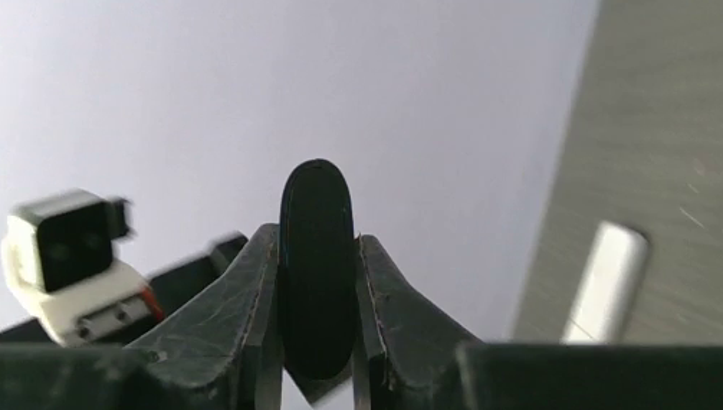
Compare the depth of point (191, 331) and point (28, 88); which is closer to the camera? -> Point (191, 331)
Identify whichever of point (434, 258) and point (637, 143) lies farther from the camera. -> Point (434, 258)
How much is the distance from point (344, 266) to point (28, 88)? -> ~74.3 centimetres
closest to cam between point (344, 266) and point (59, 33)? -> Point (344, 266)
